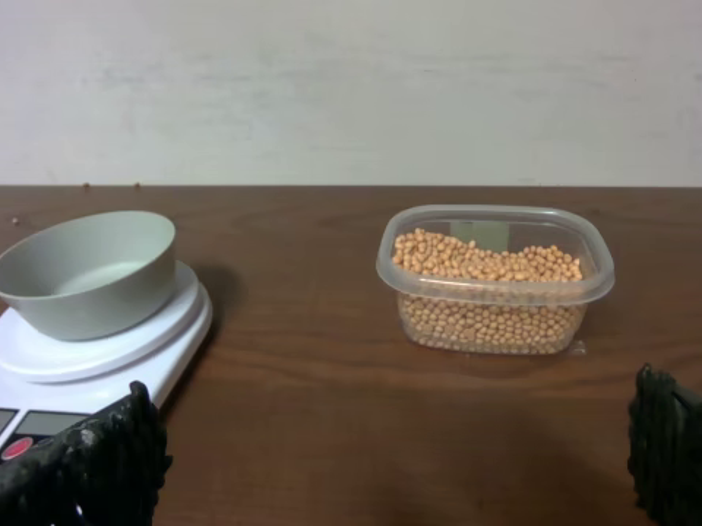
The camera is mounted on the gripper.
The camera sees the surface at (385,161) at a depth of 0.61 m.
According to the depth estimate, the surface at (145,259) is 0.40 m from the camera.
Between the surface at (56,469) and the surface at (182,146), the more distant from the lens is the surface at (182,146).
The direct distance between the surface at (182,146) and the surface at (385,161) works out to 0.27 m.
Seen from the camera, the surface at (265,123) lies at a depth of 0.61 m.
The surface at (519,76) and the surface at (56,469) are 0.57 m apart.
